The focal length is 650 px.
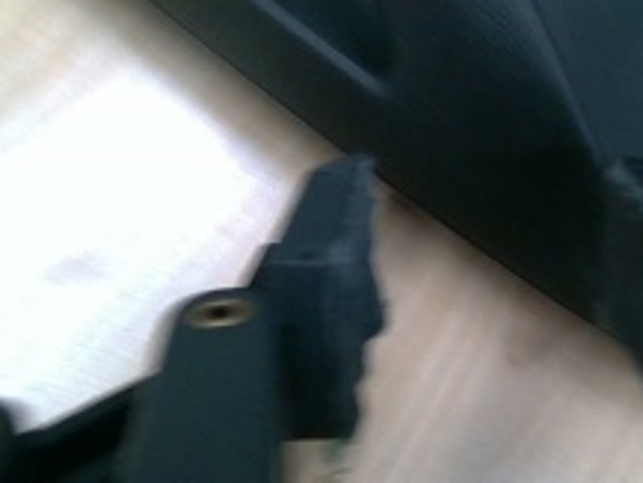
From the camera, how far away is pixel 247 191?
0.439 feet

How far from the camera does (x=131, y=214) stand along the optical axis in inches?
5.08

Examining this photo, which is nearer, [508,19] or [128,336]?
[508,19]

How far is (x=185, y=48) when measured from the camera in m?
0.139

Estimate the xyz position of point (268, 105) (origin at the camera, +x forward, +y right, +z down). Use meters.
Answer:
(0.139, -0.011, -0.029)

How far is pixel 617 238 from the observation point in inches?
3.39

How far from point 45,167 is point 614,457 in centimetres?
12.9

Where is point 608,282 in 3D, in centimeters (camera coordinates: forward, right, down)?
(9.1, 4.3, 0.6)

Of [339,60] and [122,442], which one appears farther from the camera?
[339,60]

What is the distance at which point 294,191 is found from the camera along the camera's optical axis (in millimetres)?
135

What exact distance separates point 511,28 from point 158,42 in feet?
0.248

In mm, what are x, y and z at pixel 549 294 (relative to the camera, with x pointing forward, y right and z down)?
(127, 47, 11)

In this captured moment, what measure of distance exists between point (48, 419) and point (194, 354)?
0.062 meters

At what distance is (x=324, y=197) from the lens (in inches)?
3.49

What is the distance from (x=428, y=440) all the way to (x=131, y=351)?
5.8cm

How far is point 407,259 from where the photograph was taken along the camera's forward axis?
0.446 ft

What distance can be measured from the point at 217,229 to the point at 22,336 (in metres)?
0.037

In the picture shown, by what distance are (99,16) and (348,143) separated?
59 millimetres

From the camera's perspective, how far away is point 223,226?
5.17 inches

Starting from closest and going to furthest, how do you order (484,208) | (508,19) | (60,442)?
(60,442) → (508,19) → (484,208)

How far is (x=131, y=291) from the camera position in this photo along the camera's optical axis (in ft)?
0.412

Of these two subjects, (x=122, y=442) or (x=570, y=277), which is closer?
(x=122, y=442)

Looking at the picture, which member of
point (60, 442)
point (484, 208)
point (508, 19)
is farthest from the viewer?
point (484, 208)
